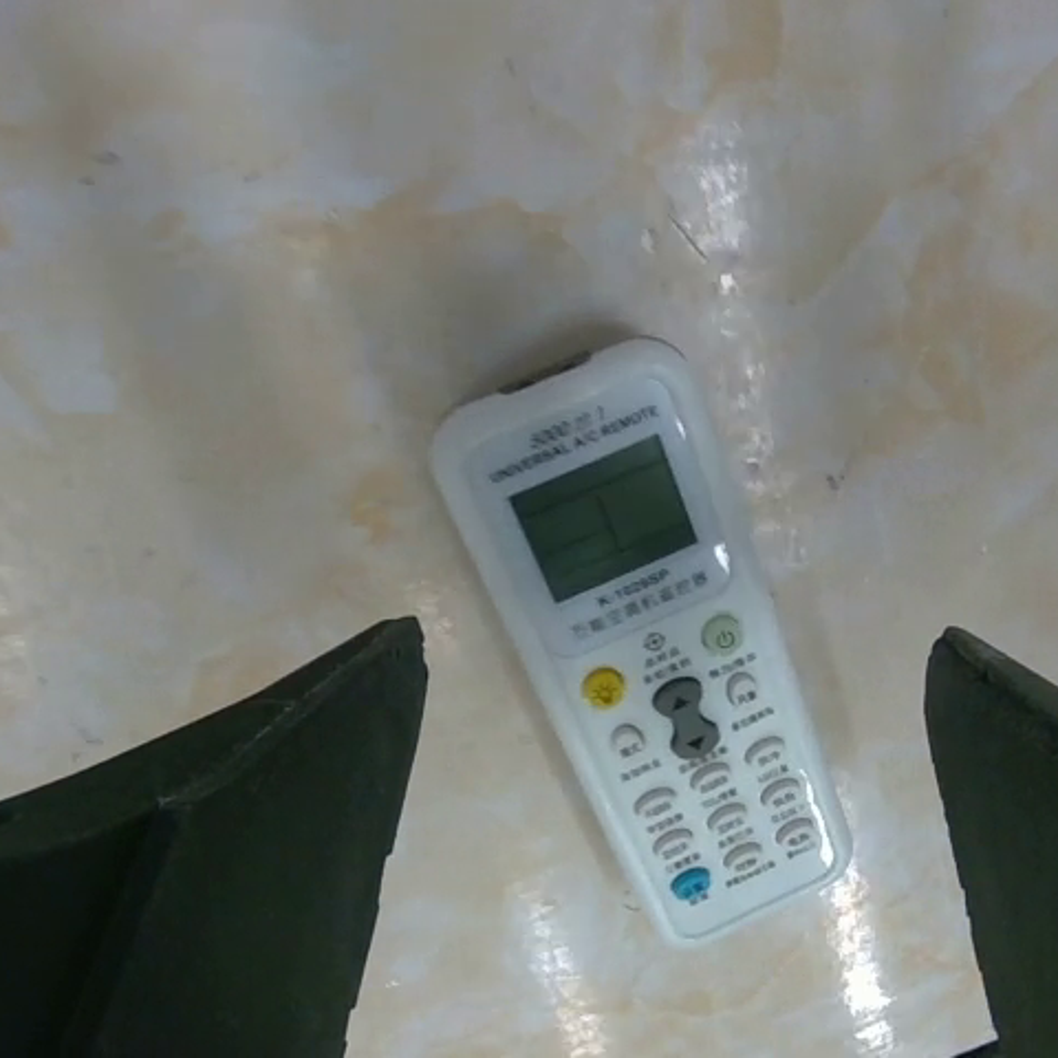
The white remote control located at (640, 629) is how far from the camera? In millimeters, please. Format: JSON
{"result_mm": 184}

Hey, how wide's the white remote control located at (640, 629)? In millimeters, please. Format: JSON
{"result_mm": 49}

